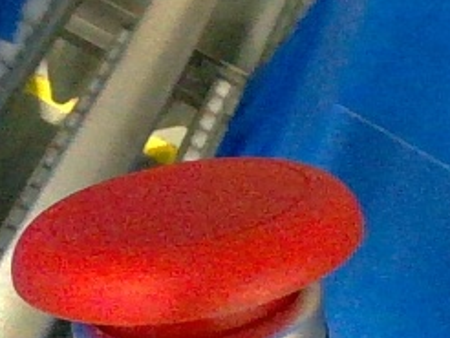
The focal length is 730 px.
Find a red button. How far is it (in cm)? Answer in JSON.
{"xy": [191, 249], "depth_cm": 7.0}
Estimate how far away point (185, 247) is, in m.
0.07
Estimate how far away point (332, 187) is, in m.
0.08
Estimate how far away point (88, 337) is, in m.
0.08
